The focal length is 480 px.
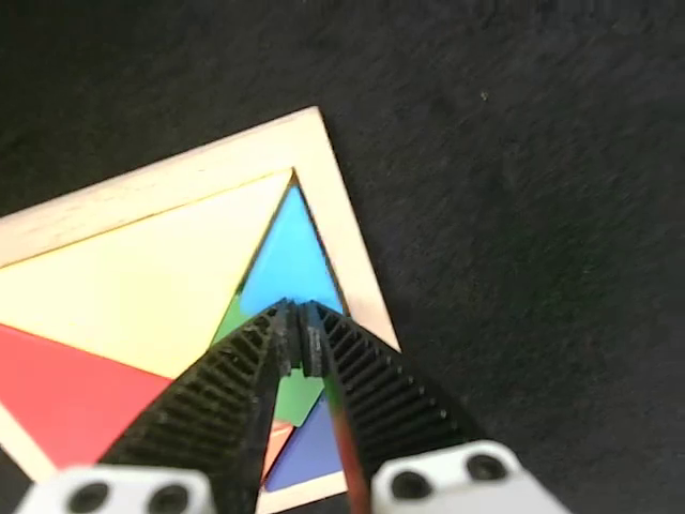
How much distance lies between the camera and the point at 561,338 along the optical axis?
158mm

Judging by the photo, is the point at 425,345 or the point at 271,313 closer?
the point at 271,313

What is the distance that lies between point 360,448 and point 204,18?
98 mm

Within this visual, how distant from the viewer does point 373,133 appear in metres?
0.127

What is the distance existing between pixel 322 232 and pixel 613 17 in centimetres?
9.0

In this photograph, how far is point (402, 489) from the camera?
0.075 meters

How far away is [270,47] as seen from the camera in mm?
116

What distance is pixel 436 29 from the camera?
118 mm

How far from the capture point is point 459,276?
5.76 inches

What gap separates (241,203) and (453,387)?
3.69 inches

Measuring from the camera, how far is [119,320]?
5.35 inches

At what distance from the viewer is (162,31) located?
0.372 ft

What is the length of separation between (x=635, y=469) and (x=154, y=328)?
0.601 feet

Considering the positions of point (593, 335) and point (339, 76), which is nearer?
point (339, 76)

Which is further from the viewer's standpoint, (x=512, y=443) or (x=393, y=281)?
(x=512, y=443)

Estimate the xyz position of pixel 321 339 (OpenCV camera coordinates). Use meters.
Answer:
(-0.003, 0.021, 0.116)

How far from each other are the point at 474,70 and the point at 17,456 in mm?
174

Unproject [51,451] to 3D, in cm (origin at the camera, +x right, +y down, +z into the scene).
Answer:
(-8.8, 6.2, 15.0)

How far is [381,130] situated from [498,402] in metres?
0.102

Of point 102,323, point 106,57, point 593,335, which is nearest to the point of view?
point 106,57

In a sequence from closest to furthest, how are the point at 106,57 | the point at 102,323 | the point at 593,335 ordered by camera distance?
the point at 106,57, the point at 102,323, the point at 593,335

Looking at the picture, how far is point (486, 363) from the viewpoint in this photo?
160 millimetres

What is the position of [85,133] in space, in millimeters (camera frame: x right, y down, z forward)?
(-62, -29, 121)
